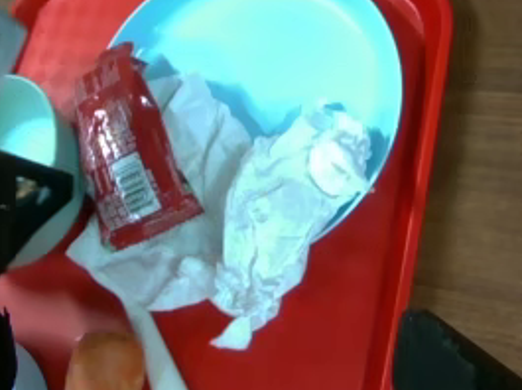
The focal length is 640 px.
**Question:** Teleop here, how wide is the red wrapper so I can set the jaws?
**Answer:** about 50 mm

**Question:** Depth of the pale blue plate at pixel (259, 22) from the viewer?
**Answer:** about 381 mm

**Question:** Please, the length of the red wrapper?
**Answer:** about 100 mm

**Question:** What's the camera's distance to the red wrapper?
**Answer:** about 330 mm

